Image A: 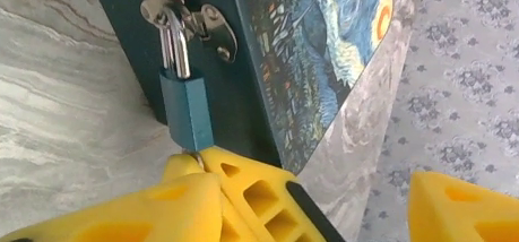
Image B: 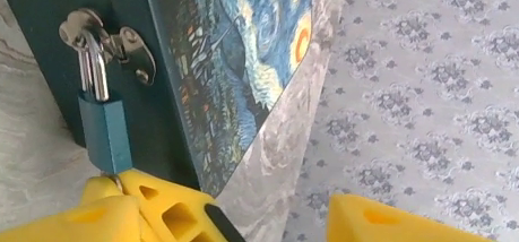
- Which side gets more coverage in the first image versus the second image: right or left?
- Left
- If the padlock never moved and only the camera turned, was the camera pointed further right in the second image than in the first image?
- Yes
